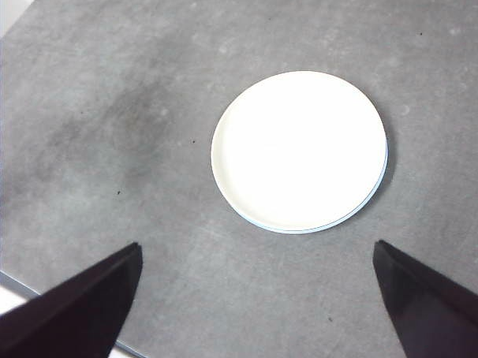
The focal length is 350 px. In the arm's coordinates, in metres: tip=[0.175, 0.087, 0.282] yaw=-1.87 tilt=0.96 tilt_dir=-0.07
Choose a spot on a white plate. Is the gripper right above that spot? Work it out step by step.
White plate: pixel (300, 149)
Spot straight below the gripper: (339, 339)
Error right in the picture ≈ -0.024 m
Error up in the picture ≈ 0.213 m
Picture right, in the arm's axes = (cos(yaw), sin(yaw)) = (cos(-1.87), sin(-1.87)) = (-0.295, -0.956)
Picture up, in the arm's axes = (-sin(yaw), cos(yaw)) = (0.956, -0.295)
Move = error right × picture right + error up × picture up = -0.024 × (-0.295, -0.956) + 0.213 × (0.956, -0.295) = (0.211, -0.040) m
New position = tip + move = (0.175, 0.087) + (0.211, -0.040) = (0.386, 0.047) m
Distance to move = √(0.211² + (-0.040)²) = 0.215 m
Lined up (within 0.02 m)? 0.215 ≥ 0.02, so no
